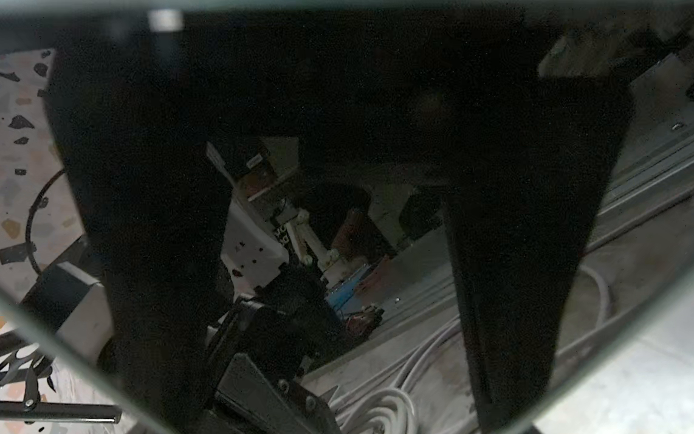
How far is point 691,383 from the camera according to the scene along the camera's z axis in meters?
0.111

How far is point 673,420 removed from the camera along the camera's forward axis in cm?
11.6

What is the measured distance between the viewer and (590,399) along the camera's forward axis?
0.128m

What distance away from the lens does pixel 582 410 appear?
5.15 inches

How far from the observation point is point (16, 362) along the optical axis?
19.28 inches

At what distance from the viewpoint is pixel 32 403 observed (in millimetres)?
390

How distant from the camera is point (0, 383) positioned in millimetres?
497
